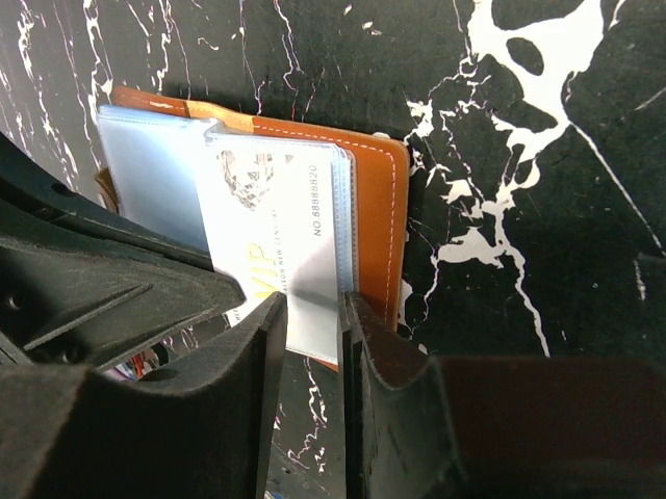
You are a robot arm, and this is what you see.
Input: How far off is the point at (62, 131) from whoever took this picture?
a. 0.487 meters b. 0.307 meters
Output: b. 0.307 meters
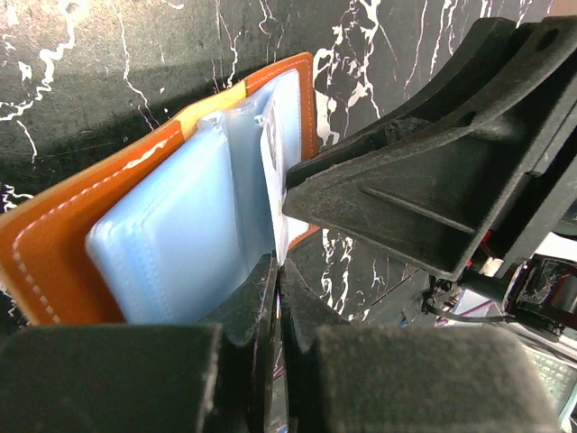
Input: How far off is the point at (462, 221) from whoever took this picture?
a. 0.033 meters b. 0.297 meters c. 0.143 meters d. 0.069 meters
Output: c. 0.143 meters
